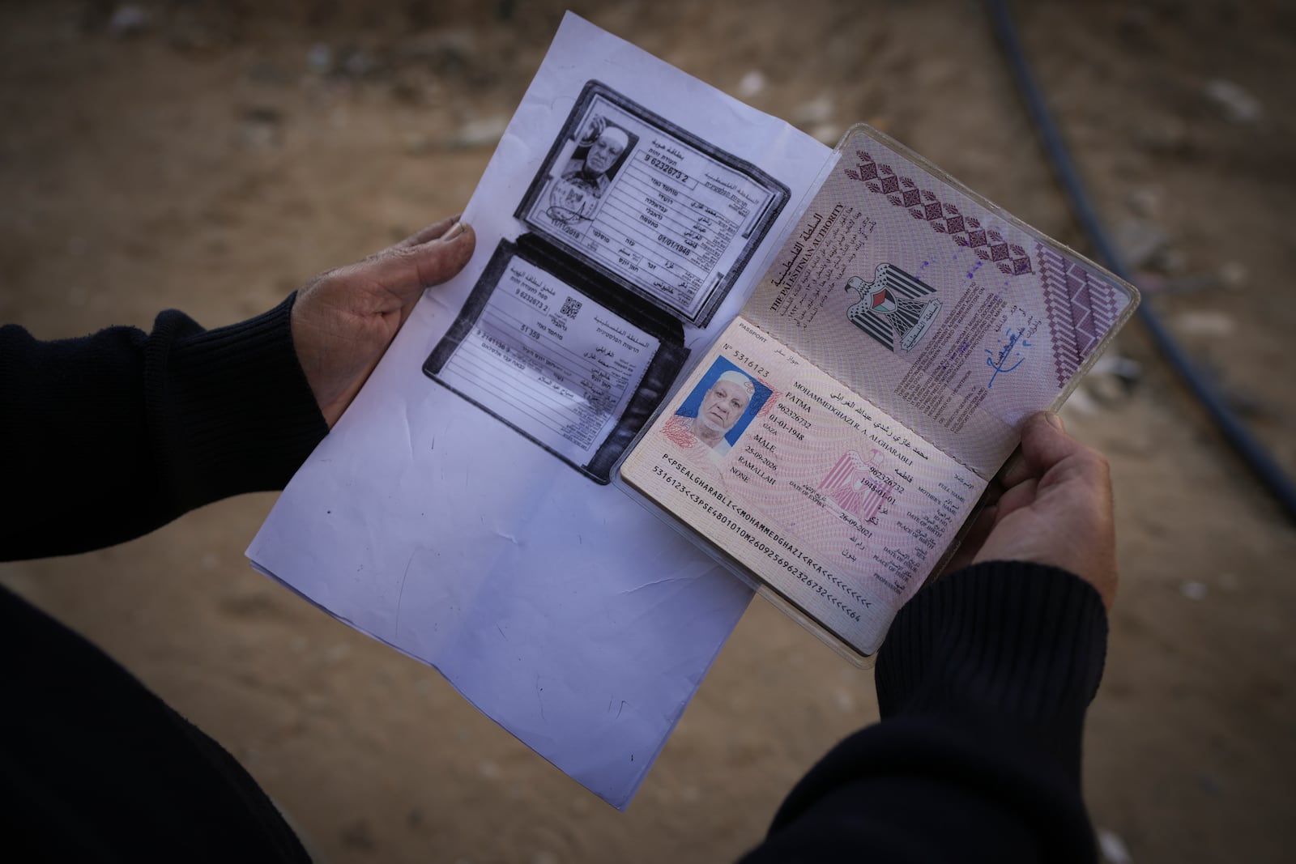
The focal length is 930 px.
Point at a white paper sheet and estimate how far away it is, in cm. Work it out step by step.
Position in the image: (507, 500)
Edges: (488, 714), (604, 34)
Size in pixels = sqrt((604 - 488)**2 + (714 - 34)**2) = 690 px
Actual size ~ 28.5 cm
Depth = focal length * actual size / size in pixels = 930 * 28.5 / 690 = 38.4 cm
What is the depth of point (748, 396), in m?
0.361
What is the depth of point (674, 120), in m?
0.379
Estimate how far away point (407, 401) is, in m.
0.396
